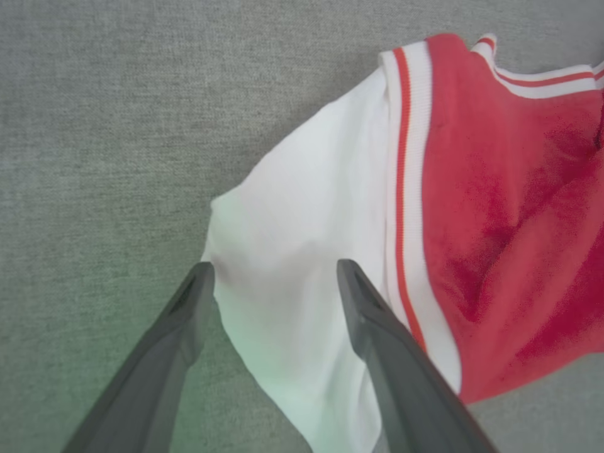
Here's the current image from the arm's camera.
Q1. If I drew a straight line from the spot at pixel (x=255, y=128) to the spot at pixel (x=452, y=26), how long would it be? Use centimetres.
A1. 15.3 centimetres

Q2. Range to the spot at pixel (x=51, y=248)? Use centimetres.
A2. 11.9 centimetres

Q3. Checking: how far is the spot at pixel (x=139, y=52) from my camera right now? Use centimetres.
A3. 14.1 centimetres

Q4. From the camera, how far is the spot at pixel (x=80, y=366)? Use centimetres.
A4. 11.7 centimetres

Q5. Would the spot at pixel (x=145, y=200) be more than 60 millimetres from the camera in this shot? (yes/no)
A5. yes

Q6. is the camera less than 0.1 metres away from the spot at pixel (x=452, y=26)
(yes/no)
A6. no

